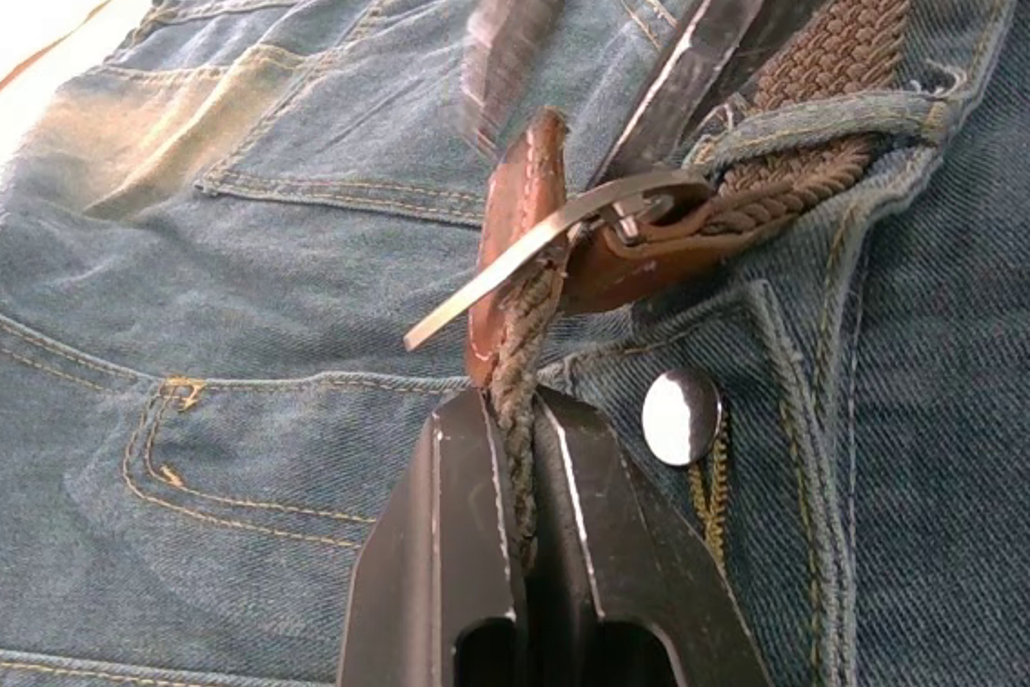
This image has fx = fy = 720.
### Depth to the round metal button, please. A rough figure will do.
11 centimetres

